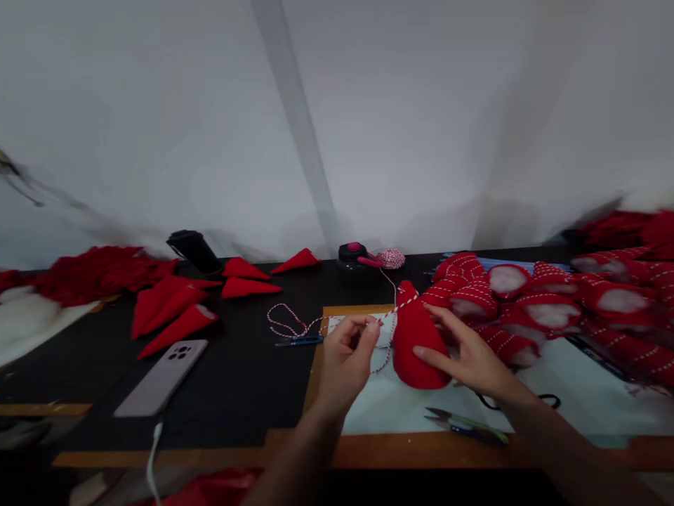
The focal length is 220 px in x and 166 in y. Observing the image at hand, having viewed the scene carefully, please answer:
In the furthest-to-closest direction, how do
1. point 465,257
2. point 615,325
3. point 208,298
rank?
point 208,298
point 465,257
point 615,325

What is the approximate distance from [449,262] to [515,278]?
0.618 feet

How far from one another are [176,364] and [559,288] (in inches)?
30.52

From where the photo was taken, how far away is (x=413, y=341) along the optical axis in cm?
25.4

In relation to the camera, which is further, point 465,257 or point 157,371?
point 465,257

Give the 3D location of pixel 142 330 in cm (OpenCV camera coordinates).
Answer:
(-47.6, 25.5, 60.2)

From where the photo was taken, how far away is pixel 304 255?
0.73 m

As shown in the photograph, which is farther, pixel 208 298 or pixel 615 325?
pixel 208 298

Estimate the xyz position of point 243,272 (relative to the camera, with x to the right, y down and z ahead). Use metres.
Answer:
(-0.299, 0.083, 0.760)

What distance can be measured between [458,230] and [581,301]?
0.38 meters

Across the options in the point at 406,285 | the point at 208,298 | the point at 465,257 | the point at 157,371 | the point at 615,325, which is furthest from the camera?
the point at 208,298

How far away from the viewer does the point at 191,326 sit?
1.824 feet

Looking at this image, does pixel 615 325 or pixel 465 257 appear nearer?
pixel 615 325

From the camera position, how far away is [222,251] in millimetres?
912

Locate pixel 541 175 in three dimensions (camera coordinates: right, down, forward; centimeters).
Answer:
(59.9, -30.1, 59.0)

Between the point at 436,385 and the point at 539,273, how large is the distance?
1.173 ft

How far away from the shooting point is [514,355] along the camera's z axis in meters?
0.34

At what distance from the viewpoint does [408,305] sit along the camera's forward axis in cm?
25.9

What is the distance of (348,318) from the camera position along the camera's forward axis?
271mm

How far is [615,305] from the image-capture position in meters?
0.33

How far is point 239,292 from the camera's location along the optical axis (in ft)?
2.13

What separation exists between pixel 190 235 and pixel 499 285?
0.86 meters

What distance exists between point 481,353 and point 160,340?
0.64 metres
